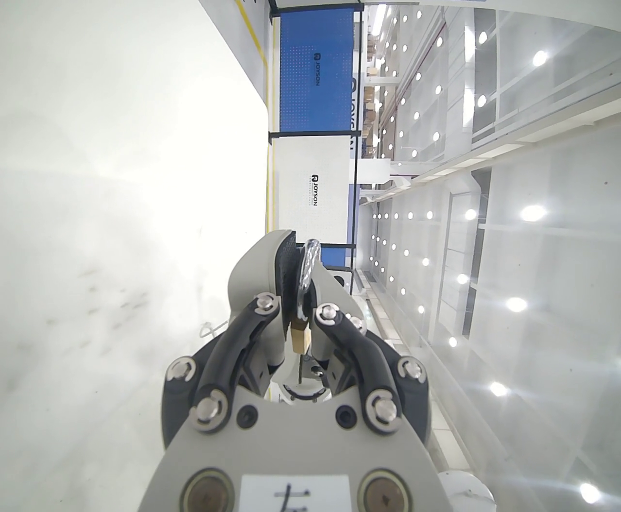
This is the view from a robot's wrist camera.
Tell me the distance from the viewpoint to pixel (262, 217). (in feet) 2.1 feet from the camera.
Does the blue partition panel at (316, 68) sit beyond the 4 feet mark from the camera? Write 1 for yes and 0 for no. 1
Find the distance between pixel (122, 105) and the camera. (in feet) About 0.6 feet from the camera.
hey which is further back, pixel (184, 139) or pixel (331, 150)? I think pixel (331, 150).
